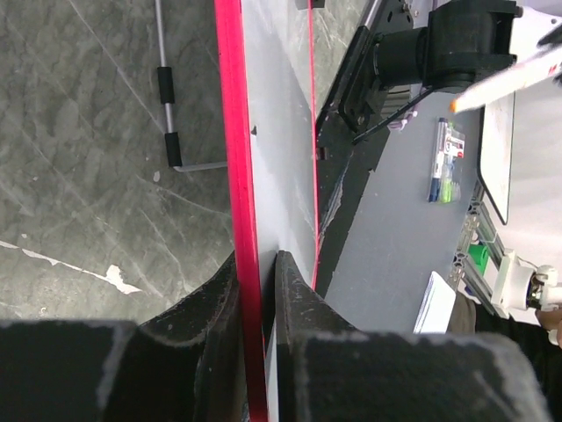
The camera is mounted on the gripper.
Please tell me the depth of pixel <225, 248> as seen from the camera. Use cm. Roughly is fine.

Somewhere near 35 centimetres.

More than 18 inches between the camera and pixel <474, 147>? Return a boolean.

True

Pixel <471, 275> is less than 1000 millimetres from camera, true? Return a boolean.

True

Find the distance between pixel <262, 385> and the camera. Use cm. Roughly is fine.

It's roughly 11 centimetres from the lens.

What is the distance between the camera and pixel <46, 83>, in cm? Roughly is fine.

It's about 23 centimetres away.

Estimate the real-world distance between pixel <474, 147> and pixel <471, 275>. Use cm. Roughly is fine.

28 centimetres or so.

